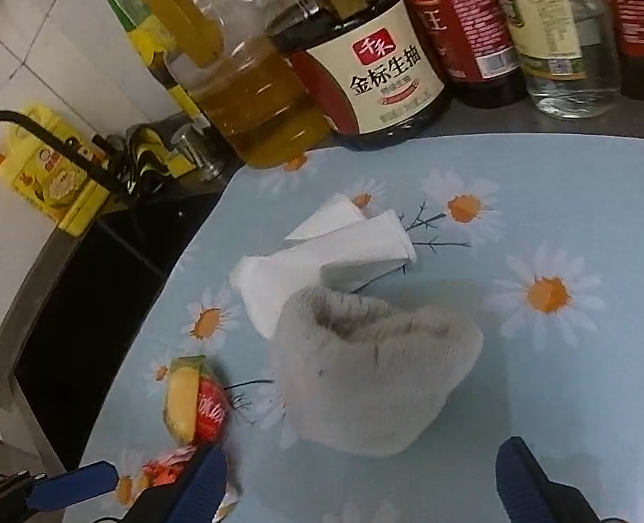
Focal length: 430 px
Query: Less than 7.4 cm from the camera: is that where point [602, 483] is? True or false?
Result: False
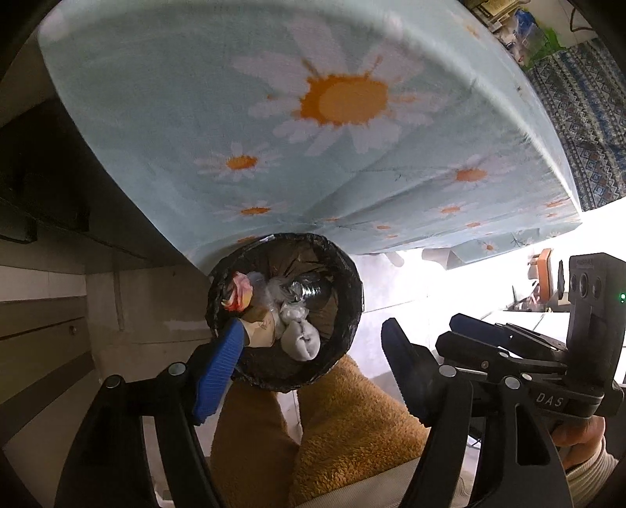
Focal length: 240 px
Query: Less than 30 cm from the camera: is that where point [324, 195] is? True or false?
Result: True
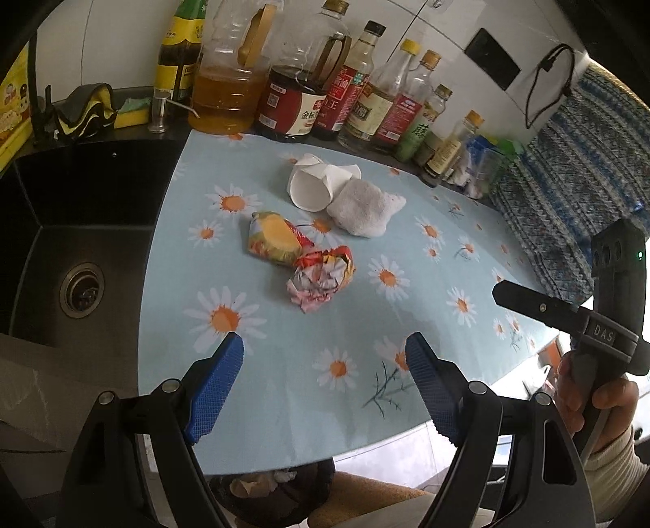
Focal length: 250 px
Query: Less than 9 cm from the camera: is that where point [257, 336] is? True or false?
Result: False
